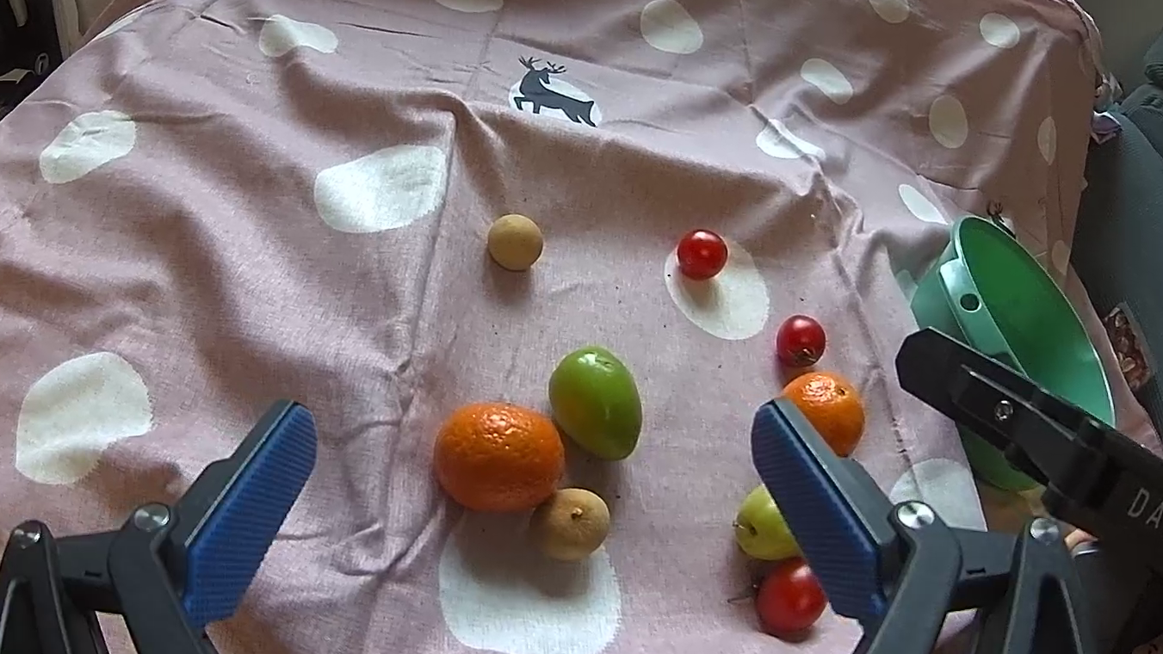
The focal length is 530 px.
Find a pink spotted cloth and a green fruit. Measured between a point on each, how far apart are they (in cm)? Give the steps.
Pink spotted cloth: at (446, 20), depth ≈ 41.9 cm
Green fruit: at (594, 400), depth ≈ 18.6 cm
Gap in the image plane ≈ 27.5 cm
Depth gap = 41.9 - 18.6 = 23.3 cm
Straight-line distance = √(gap in the image plane² + depth gap²) = √(27.5² + 23.3²) = 36.0 cm
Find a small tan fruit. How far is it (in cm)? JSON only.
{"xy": [571, 525], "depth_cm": 15.7}
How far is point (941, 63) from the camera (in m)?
0.518
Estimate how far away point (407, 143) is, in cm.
26.6
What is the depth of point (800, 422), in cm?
9.3
